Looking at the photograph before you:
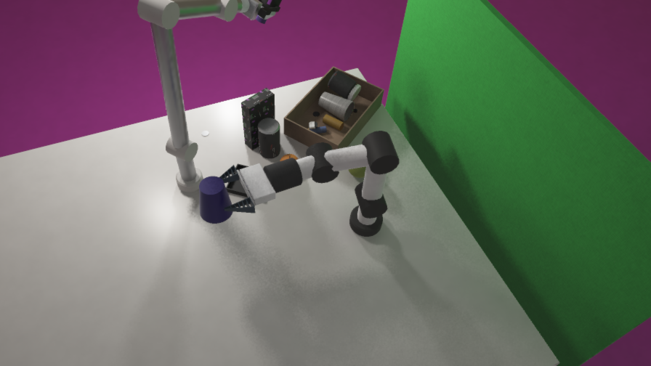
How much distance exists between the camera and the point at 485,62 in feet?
4.82

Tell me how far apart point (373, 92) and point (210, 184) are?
2.519ft

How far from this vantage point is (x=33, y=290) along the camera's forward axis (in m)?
1.31

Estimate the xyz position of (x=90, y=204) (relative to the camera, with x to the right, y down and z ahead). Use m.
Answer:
(-0.671, 0.061, 1.471)

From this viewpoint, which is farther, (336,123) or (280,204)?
(336,123)

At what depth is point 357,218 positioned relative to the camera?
145.4cm

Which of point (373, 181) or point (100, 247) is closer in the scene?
point (373, 181)

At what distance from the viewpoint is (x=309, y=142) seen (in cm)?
163.3

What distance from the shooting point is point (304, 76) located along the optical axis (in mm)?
2907

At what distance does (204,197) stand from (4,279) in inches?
23.59

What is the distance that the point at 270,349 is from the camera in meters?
1.25

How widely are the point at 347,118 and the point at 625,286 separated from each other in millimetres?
936

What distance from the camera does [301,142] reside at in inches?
65.12

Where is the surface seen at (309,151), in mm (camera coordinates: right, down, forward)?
(-42, -81, 1315)

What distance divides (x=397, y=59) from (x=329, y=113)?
403 millimetres

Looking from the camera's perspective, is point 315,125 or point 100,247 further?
point 315,125

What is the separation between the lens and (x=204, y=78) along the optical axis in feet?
9.34
